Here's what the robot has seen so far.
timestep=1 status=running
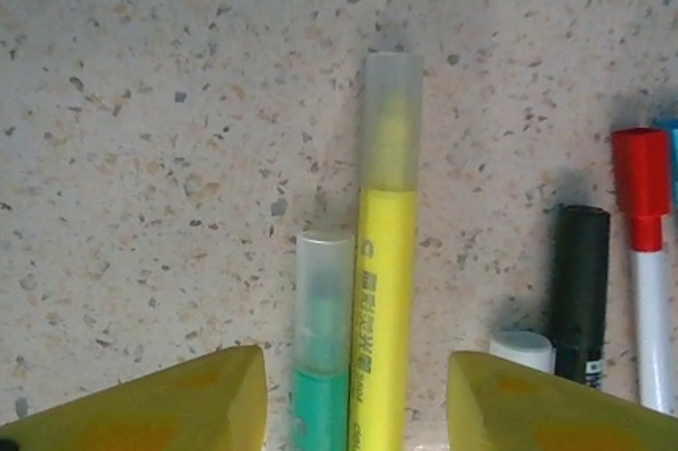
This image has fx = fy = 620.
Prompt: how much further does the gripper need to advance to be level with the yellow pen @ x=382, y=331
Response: 5.5 centimeters

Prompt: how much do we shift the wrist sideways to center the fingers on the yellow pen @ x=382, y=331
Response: 0.7 centimeters right

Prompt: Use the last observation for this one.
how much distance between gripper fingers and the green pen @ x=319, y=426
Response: 7.8 centimeters

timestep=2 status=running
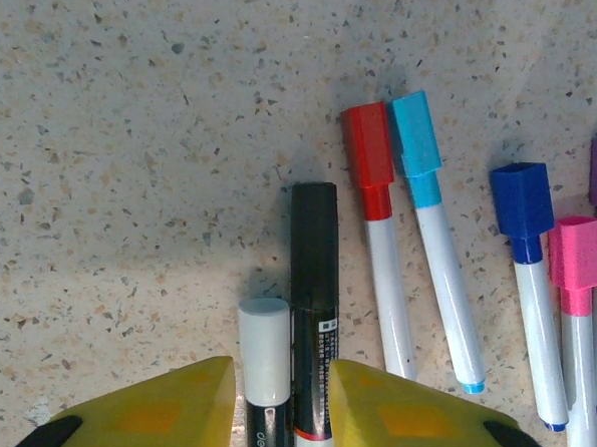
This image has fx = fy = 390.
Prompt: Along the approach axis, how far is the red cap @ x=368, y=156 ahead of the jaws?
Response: 4.7 centimeters

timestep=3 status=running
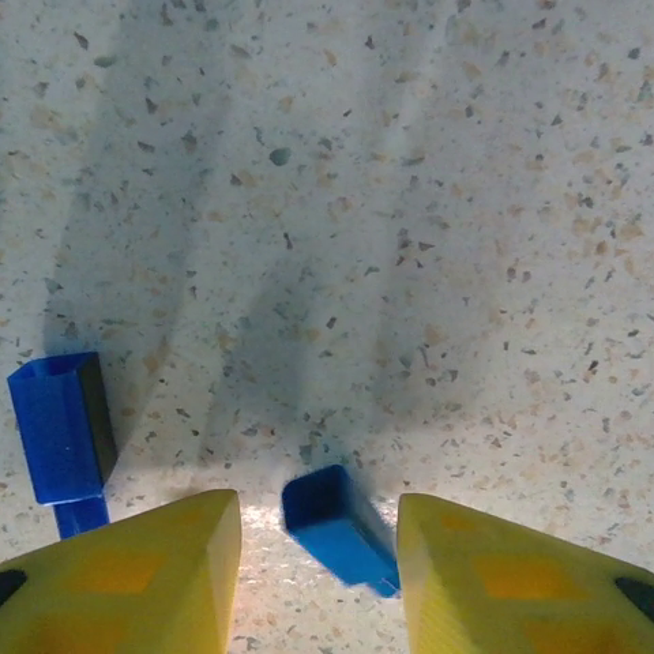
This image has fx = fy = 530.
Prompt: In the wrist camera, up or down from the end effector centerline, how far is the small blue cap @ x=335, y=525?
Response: 0.3 centimeters down

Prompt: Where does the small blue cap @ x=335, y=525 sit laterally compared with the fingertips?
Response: 0.3 centimeters right

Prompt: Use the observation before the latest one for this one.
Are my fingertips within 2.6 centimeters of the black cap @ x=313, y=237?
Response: nope

